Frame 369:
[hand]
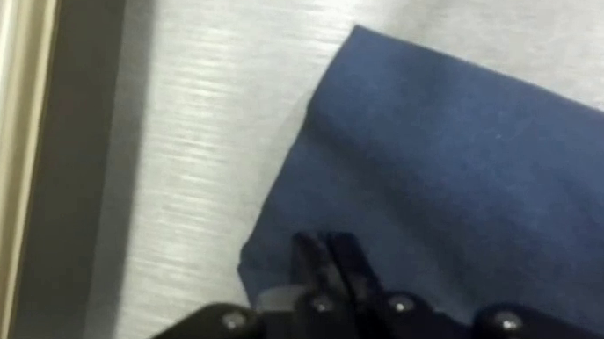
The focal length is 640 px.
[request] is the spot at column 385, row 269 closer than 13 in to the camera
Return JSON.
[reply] {"value": true}
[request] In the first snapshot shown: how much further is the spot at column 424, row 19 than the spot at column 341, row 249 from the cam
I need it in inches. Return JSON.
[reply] {"value_in": 1.5}
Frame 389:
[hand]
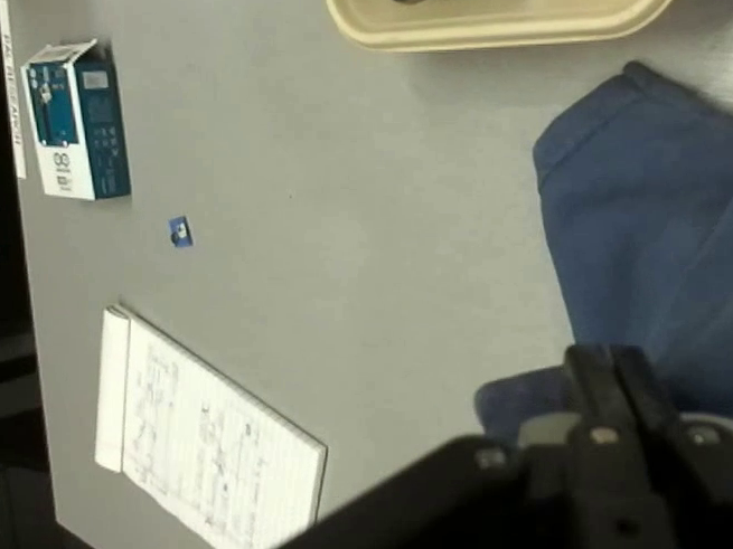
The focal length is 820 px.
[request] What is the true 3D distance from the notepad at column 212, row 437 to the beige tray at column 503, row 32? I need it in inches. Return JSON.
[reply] {"value_in": 13.9}
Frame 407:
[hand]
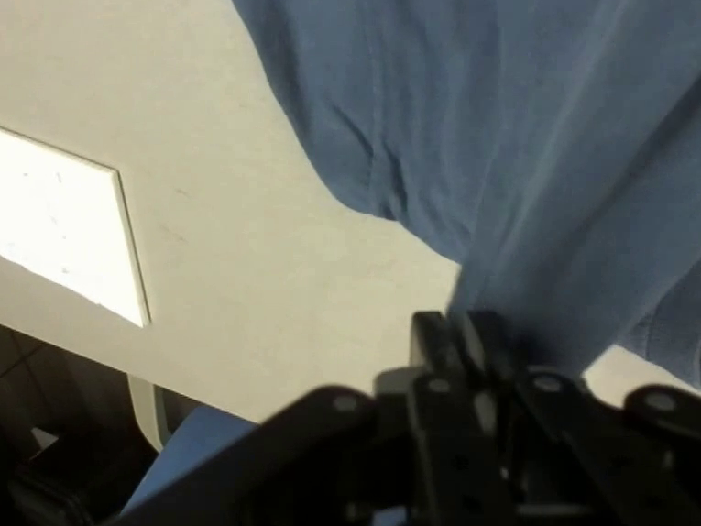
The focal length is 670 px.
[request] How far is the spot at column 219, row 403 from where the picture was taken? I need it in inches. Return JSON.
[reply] {"value_in": 20.1}
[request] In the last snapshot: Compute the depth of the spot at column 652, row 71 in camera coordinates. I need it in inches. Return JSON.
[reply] {"value_in": 5.7}
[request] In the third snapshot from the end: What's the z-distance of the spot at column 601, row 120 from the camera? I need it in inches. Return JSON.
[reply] {"value_in": 7.2}
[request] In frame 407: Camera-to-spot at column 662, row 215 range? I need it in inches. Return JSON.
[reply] {"value_in": 6.1}
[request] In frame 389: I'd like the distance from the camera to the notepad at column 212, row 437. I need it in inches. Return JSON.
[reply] {"value_in": 21.3}
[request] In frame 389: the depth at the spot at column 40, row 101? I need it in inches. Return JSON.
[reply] {"value_in": 21.4}
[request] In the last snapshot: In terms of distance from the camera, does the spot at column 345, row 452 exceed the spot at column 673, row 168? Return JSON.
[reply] {"value": false}
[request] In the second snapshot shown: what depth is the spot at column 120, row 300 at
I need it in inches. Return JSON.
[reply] {"value_in": 23.1}
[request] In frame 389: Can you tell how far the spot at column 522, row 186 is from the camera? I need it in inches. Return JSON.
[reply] {"value_in": 13.8}
